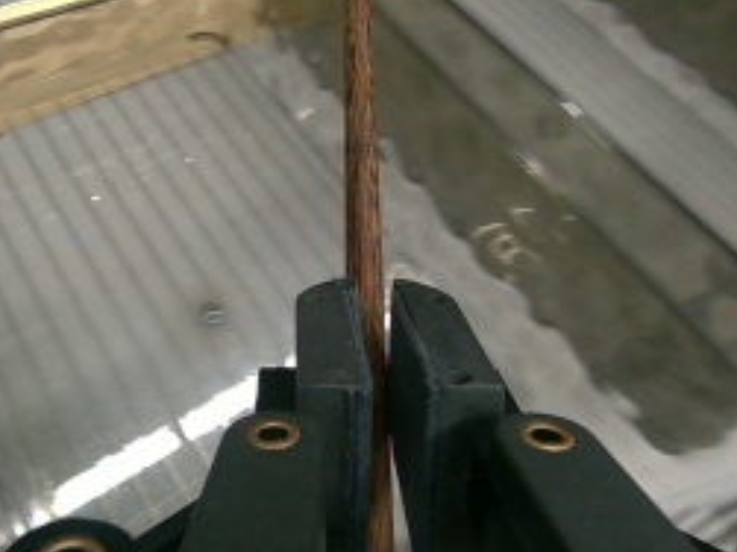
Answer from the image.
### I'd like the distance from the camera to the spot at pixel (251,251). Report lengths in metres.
0.23 m.

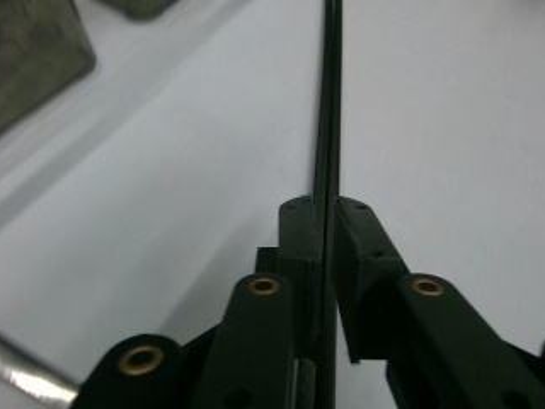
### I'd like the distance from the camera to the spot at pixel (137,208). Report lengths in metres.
0.14 m.

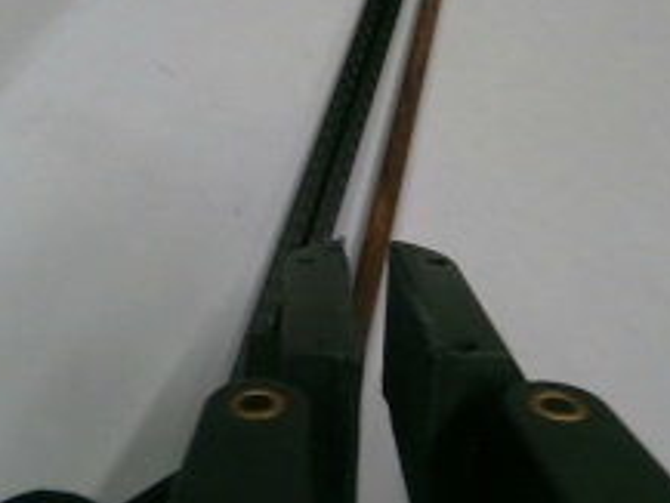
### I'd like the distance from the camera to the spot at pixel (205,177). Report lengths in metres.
0.16 m.

